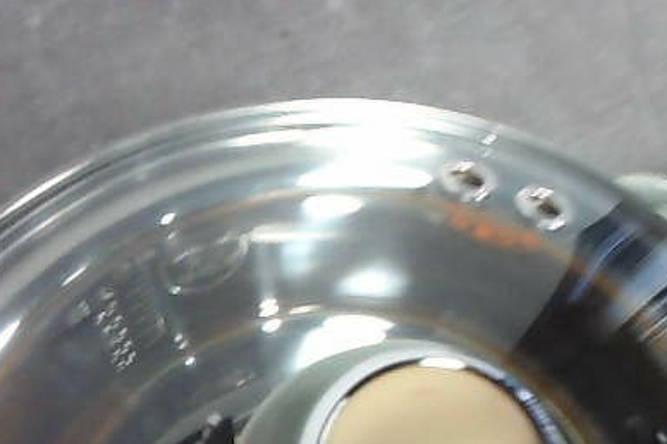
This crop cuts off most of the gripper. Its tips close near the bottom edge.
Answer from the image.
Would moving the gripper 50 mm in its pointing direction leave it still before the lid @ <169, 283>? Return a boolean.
true

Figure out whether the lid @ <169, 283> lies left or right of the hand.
left

